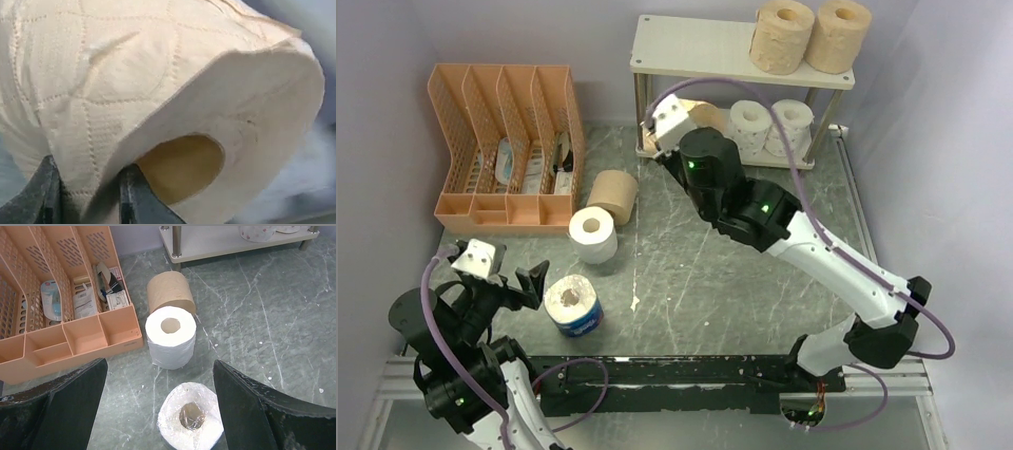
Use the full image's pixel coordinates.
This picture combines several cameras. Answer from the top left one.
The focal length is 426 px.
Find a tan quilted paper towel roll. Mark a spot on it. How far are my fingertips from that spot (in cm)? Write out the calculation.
Where the fingertips would meet: at (106, 165), depth ≈ 14.9 cm
Tan quilted paper towel roll: at (107, 66), depth ≈ 11.6 cm
Forward = object depth - fingertip depth = 11.6 - 14.9 = -3.3 cm
Right of the fingertips ≈ 0.1 cm
Down from the fingertips ≈ -3.1 cm
Straight-line distance = √(forward² + right² + down²) = √((-3.3)² + 0.1² + (-3.1)²) = 4.5 cm
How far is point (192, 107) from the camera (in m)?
0.122
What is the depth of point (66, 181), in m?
0.127
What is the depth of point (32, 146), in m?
0.145
